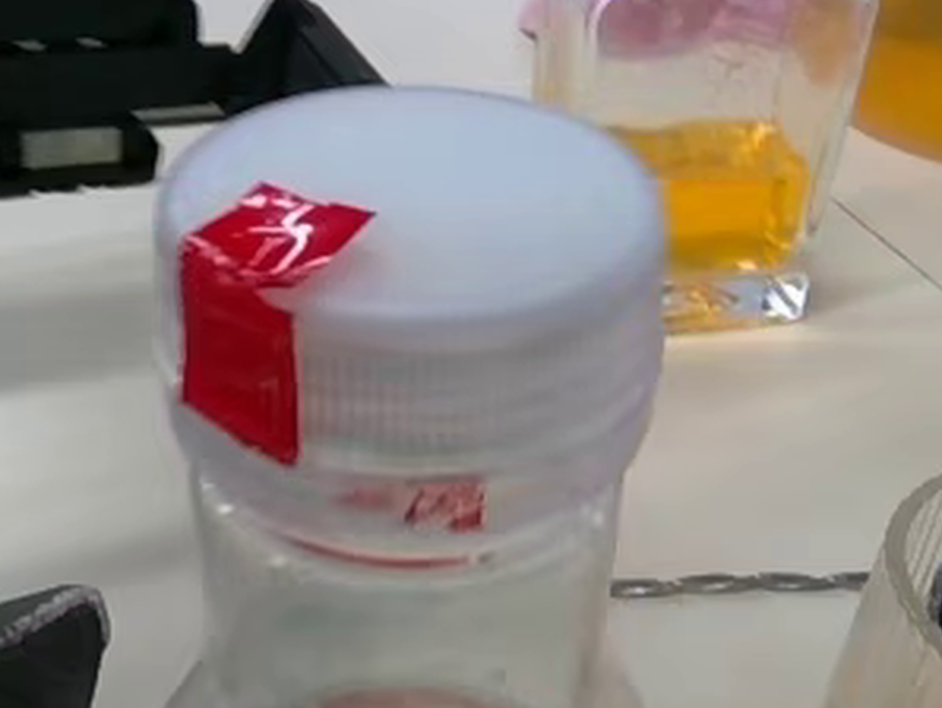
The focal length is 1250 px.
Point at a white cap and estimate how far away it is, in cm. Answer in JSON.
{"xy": [478, 342], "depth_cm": 8.2}
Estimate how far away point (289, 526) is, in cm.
9.5
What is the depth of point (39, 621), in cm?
8.8
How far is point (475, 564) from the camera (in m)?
0.096
